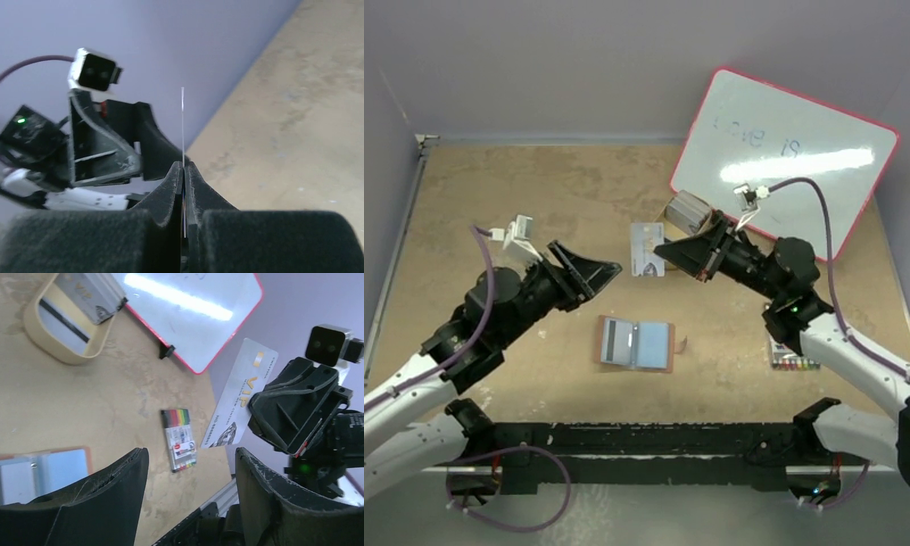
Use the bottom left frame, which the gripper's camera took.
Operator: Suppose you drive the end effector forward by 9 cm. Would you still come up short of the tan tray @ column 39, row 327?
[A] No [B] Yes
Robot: B
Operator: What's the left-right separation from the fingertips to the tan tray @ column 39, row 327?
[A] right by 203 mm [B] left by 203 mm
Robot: B
